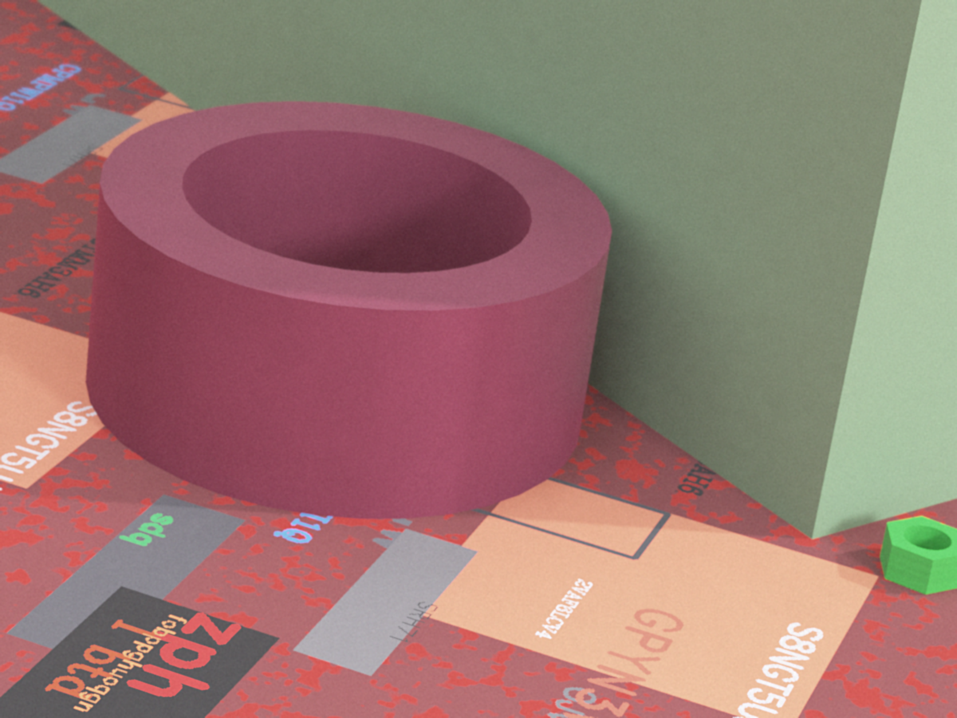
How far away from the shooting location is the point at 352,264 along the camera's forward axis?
2.170ft

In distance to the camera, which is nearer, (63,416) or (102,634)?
(102,634)

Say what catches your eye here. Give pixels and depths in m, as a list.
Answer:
- nut [920,554]: 0.583 m

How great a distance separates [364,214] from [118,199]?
0.077 m

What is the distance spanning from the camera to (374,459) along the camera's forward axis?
57.9 centimetres

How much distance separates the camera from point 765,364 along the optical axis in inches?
23.77

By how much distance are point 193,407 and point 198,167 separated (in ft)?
0.220

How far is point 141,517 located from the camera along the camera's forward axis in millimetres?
574

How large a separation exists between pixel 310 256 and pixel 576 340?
0.284ft

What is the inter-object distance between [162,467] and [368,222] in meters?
0.093

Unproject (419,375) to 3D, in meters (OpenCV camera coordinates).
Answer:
(-0.012, 0.003, 0.572)

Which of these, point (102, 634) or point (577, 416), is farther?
point (577, 416)

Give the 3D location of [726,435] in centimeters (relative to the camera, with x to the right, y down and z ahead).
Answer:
(5.4, 1.7, 61.8)

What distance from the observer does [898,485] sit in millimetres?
612

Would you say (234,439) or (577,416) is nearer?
(234,439)

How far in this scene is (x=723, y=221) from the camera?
1.990 feet

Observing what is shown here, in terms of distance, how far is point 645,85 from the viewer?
0.620 metres

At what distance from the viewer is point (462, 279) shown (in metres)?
0.581
